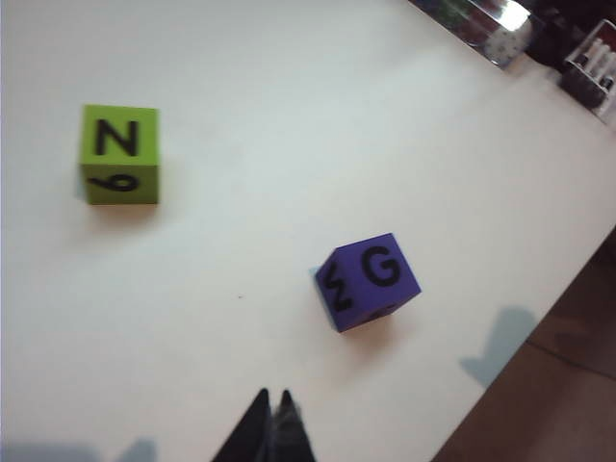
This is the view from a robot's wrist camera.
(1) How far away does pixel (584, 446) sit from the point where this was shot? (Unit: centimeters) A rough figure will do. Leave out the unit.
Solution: 121
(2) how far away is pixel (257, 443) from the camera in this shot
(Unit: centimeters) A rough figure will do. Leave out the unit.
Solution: 8
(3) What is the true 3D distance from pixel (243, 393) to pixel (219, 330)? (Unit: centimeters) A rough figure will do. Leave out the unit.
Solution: 5
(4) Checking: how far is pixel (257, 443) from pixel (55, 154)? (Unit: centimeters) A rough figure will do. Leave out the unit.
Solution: 33
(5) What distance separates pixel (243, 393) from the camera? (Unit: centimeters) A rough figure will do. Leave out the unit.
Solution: 29
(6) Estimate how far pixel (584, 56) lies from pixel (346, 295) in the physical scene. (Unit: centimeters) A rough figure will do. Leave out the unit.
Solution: 53
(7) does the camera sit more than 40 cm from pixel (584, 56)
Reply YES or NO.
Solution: YES
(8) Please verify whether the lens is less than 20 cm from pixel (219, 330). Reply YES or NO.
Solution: NO
